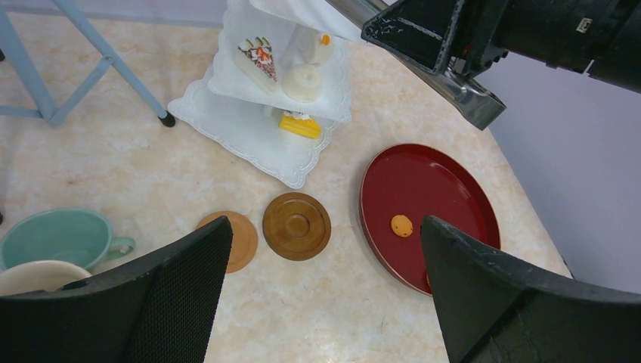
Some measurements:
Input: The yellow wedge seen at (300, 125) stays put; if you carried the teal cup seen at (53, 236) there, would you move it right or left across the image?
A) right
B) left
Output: A
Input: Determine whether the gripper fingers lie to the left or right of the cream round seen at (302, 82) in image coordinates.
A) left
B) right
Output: B
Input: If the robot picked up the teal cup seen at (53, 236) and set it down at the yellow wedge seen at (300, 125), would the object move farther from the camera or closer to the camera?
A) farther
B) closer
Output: A
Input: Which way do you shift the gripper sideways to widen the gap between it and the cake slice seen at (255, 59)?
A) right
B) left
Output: A
